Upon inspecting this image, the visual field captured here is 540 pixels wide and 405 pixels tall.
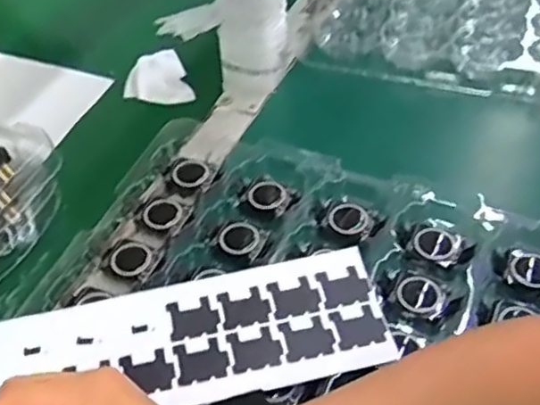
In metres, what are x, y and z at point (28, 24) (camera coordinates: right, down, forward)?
(-0.409, -0.299, 1.103)

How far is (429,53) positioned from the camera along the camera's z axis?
60.2cm

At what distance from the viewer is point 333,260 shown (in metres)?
0.43

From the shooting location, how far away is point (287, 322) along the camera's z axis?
403 mm

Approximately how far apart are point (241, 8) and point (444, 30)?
0.21 metres

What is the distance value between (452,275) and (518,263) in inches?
1.84

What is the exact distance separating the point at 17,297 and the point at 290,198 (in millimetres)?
223

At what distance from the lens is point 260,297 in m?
0.42

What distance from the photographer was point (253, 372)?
0.38 metres

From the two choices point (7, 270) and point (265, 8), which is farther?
point (265, 8)

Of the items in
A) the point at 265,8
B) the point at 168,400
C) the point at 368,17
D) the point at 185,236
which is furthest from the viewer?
the point at 368,17

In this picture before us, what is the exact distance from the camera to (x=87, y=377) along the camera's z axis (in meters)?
0.30

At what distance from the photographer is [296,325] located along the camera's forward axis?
40.3 cm

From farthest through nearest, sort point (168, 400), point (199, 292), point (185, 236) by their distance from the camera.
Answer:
point (185, 236) > point (199, 292) > point (168, 400)

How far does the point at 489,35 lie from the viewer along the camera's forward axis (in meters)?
0.63

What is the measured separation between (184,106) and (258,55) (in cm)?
10.2

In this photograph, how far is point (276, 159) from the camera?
1.677 feet

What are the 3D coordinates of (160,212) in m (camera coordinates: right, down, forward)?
(-0.082, 0.008, 0.482)

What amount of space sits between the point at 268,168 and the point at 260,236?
0.228ft

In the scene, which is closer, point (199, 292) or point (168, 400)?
point (168, 400)

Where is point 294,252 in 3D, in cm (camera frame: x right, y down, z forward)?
(1.8, 3.6, 45.9)

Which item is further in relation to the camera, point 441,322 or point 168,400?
point 441,322

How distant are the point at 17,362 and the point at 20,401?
0.10 metres
